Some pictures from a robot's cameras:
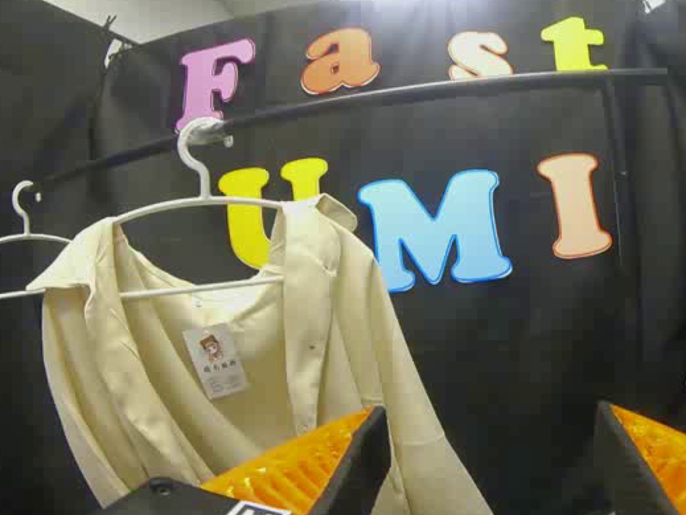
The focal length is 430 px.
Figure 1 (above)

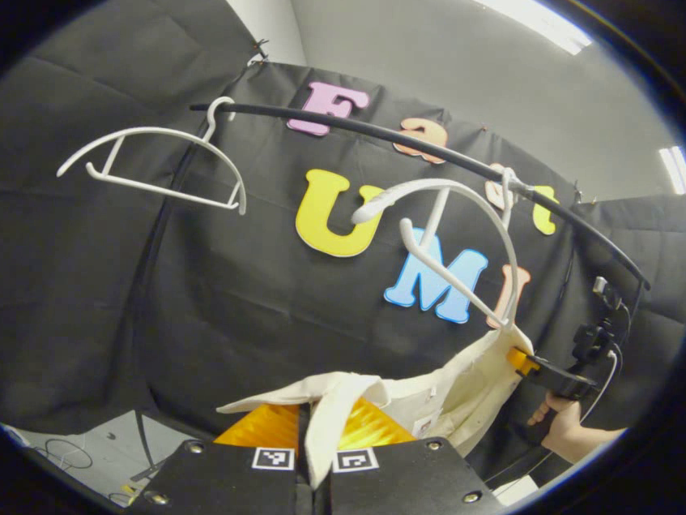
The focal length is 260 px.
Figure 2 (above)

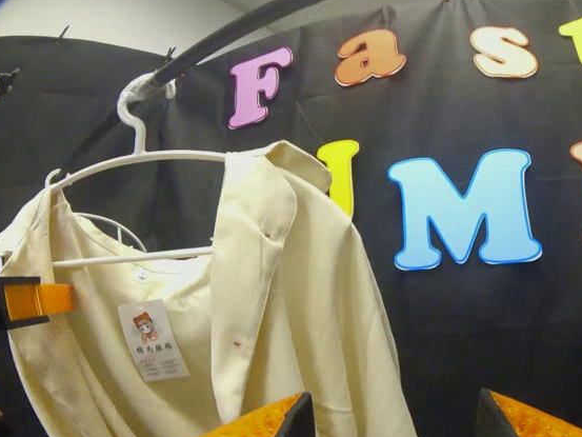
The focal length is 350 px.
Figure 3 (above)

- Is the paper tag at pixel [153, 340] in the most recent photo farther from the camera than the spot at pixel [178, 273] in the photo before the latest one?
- no
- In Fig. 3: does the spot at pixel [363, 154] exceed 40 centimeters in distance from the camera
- yes
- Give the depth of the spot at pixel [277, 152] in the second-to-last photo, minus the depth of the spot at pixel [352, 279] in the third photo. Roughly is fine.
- 56 centimeters
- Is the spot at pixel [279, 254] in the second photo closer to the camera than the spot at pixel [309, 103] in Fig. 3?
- yes
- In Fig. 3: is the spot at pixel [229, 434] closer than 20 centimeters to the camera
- yes
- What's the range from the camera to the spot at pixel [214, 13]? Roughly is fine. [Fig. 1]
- roughly 257 centimeters
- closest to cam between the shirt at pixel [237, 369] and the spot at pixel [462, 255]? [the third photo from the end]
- the shirt at pixel [237, 369]
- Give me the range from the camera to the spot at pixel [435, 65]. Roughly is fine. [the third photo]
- roughly 78 centimeters
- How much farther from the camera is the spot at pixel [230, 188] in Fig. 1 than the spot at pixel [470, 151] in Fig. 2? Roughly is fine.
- 26 centimeters
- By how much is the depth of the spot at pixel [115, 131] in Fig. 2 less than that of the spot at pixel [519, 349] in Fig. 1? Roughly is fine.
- 49 centimeters
